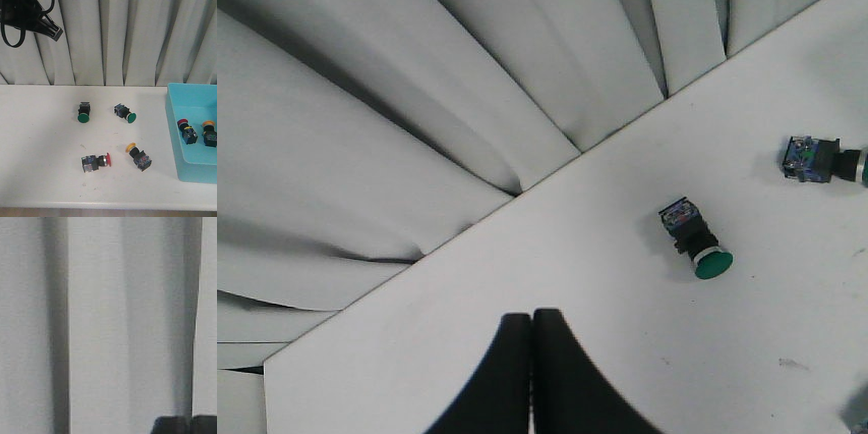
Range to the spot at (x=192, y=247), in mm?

510

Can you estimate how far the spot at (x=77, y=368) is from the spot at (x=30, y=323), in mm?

63

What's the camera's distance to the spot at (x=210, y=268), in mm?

478

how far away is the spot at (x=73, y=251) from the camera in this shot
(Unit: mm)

512

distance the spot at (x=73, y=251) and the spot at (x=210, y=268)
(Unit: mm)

126

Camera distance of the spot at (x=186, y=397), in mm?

566

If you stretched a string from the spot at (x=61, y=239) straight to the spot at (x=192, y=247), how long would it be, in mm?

125

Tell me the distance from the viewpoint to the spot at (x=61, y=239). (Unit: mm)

534

